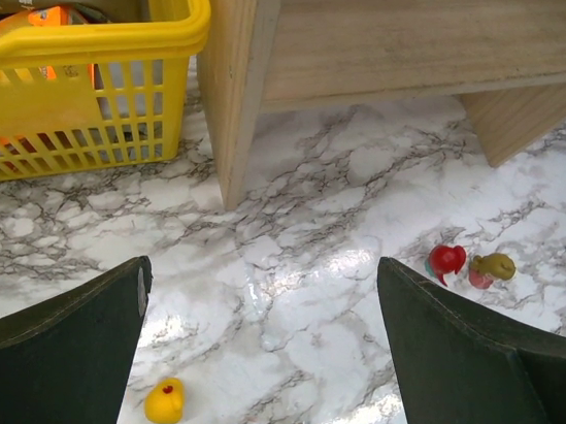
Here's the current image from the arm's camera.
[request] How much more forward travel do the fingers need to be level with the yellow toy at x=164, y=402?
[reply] 2.1 cm
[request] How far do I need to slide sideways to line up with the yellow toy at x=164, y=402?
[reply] 9.6 cm left
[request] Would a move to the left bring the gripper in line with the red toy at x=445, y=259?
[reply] no
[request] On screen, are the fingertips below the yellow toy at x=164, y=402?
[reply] no
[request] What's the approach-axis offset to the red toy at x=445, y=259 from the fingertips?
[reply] 17.9 cm
